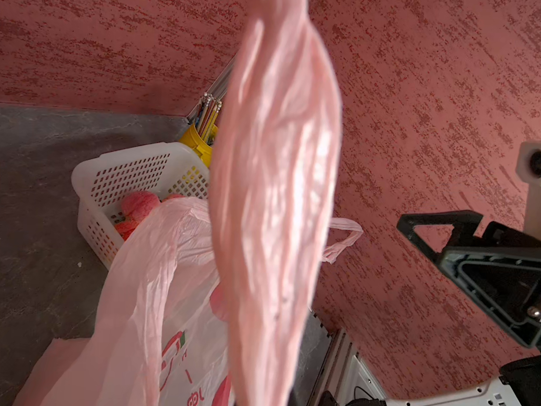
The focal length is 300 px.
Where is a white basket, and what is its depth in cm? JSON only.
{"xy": [164, 168], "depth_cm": 58.3}
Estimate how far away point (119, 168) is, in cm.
46.1
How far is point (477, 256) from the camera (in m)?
0.206
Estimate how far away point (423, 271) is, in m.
0.725
